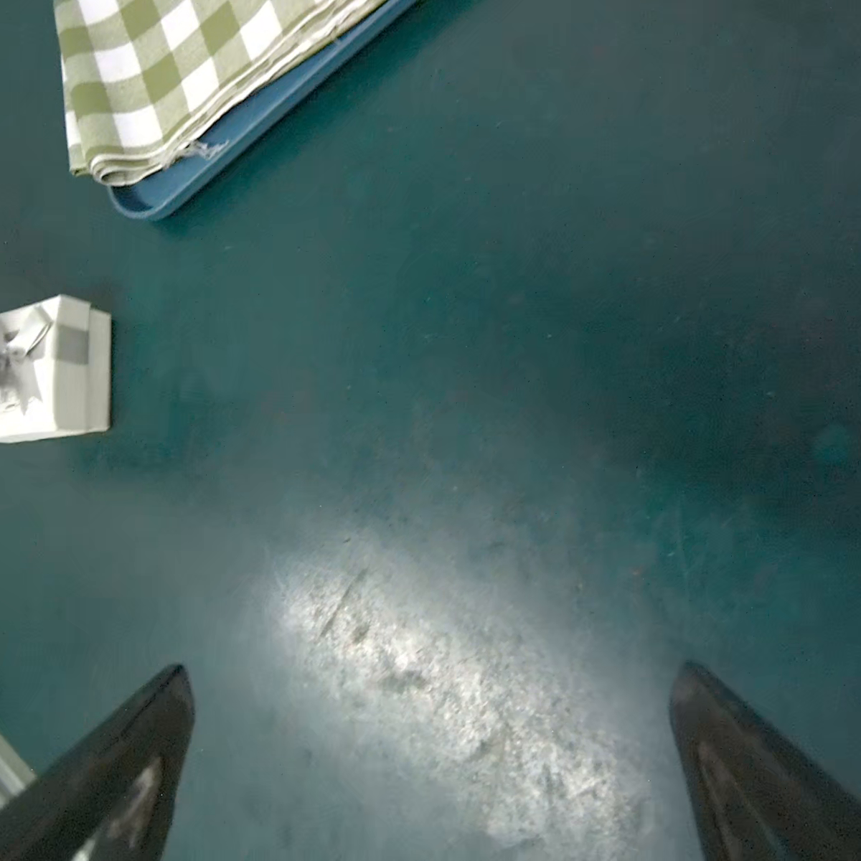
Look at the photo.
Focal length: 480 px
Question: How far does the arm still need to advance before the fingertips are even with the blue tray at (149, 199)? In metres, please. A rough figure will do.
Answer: 0.27 metres

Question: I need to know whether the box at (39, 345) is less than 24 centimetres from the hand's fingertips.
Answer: No

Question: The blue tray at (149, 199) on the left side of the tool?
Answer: Yes

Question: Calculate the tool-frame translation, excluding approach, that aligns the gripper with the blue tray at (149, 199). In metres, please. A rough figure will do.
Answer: Left 0.18 metres, then up 0.07 metres

